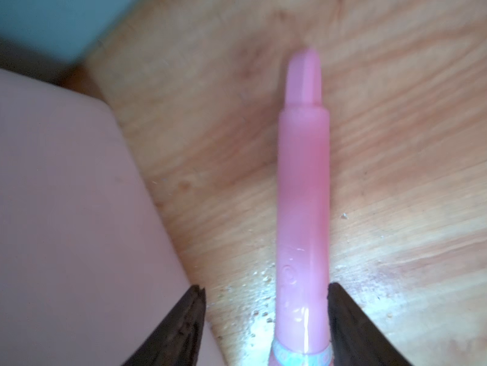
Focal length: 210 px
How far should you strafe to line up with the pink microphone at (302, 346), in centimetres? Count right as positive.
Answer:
1.9
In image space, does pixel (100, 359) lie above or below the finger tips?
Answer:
below
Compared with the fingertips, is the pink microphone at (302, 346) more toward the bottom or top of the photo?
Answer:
bottom
